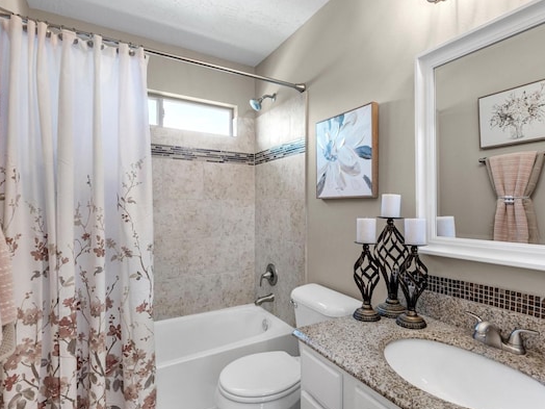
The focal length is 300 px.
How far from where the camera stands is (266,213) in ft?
8.38

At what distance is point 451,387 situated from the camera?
0.94 meters

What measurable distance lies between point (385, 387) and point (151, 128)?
2.26 metres

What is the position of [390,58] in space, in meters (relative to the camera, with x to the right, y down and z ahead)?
(0.58, -0.72, 1.43)

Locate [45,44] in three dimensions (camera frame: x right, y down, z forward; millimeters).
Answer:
(-1061, -756, 1500)

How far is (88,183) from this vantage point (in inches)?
63.7

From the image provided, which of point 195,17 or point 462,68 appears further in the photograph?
point 195,17

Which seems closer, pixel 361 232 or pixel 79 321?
pixel 361 232

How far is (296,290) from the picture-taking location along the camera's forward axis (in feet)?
5.84

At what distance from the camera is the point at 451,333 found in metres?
1.05

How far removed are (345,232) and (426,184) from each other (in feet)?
1.93

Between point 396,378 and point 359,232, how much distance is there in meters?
0.60

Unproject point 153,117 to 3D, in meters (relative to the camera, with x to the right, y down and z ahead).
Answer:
(-0.92, -0.68, 2.43)

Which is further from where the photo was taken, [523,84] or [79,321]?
[79,321]

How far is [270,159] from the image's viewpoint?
2497mm

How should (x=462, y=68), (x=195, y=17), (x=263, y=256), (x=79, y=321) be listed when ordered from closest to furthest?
(x=462, y=68) < (x=79, y=321) < (x=195, y=17) < (x=263, y=256)

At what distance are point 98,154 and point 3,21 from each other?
67 centimetres

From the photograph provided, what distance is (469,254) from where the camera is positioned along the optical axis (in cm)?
108

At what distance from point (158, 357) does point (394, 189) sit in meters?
2.02

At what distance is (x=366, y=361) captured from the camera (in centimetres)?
91

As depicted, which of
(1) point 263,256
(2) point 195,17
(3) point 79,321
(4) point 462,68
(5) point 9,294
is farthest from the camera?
(1) point 263,256

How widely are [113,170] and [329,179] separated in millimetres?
1192

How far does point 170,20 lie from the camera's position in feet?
7.01
